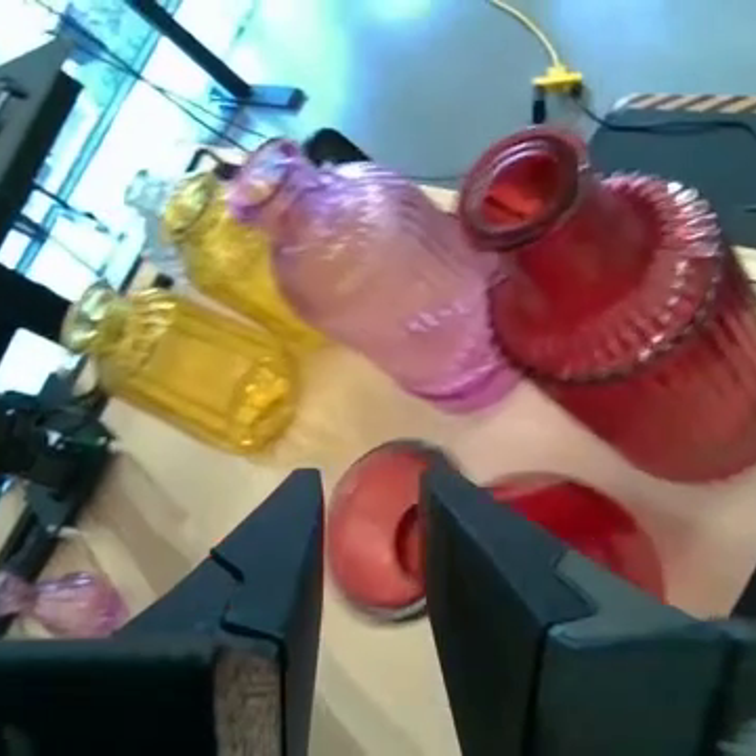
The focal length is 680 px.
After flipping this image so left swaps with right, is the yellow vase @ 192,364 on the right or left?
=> right
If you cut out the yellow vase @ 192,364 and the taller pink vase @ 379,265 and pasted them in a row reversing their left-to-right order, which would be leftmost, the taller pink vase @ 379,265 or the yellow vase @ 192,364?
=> the taller pink vase
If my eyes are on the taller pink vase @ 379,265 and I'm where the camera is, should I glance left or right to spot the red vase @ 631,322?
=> right
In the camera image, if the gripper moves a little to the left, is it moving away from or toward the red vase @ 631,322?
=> away from
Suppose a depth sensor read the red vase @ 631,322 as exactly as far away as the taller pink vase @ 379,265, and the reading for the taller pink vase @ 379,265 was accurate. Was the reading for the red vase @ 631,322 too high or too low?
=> too high
